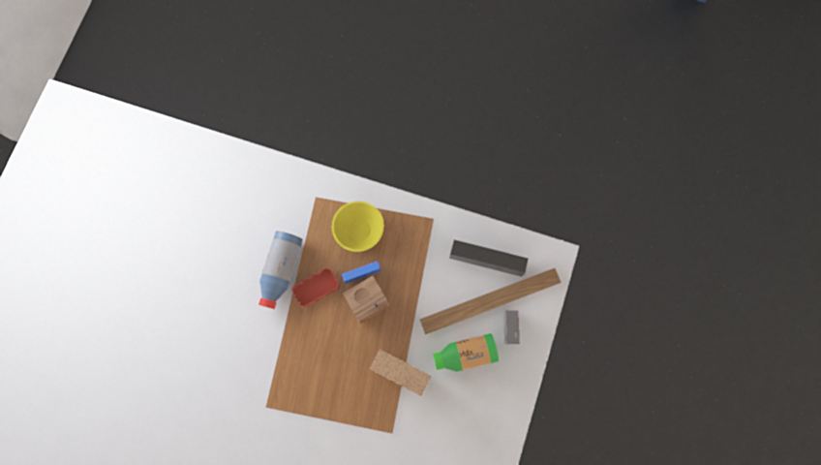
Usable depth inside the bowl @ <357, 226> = 1.3in
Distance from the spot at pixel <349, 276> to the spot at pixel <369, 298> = 2.1in
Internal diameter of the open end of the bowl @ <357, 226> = 3.4in
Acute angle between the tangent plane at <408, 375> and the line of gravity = 90°
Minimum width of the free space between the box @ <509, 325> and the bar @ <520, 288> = 0.5in
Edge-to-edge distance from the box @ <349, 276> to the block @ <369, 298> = 0.4in
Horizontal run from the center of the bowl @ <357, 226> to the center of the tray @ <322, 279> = 5.2in
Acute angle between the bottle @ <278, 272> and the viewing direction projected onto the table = 20°
